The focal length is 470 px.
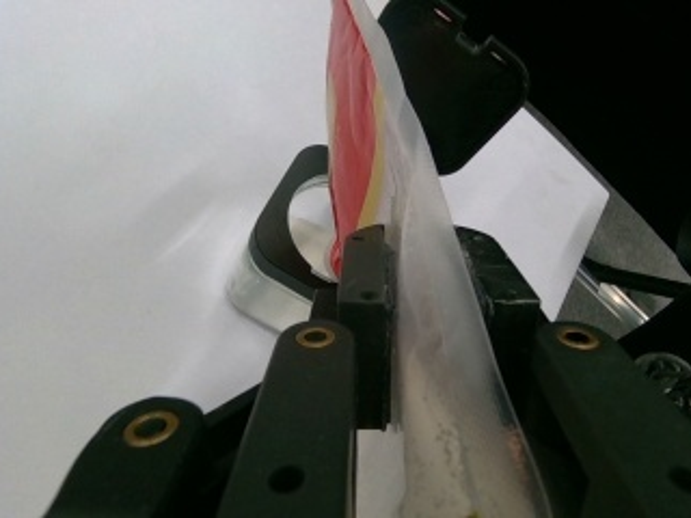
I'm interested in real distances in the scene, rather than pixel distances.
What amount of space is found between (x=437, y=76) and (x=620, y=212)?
1.504 metres

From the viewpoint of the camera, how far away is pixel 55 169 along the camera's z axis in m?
0.264

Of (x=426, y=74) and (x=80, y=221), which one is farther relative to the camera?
(x=80, y=221)

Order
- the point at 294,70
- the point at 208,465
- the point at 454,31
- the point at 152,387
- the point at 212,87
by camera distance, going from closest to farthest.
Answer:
1. the point at 208,465
2. the point at 454,31
3. the point at 152,387
4. the point at 212,87
5. the point at 294,70

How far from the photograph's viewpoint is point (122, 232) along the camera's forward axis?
265 mm

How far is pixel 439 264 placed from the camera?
86 mm

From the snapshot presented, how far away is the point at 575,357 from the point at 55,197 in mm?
273

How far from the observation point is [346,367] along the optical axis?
69 millimetres

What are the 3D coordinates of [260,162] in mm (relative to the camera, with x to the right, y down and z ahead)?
(-56, -63, 313)

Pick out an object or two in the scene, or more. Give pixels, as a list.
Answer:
- plastic packet (419, 314)

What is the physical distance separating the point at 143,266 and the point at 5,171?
3.33 inches

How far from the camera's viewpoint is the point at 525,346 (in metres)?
0.082

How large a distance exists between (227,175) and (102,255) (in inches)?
3.44

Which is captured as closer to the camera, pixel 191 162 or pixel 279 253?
pixel 279 253

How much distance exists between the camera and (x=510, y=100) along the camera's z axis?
0.201 m

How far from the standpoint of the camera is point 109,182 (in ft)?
0.894

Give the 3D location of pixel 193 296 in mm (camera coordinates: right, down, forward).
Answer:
(-85, 21, 267)

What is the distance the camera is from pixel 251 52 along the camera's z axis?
1.119 ft
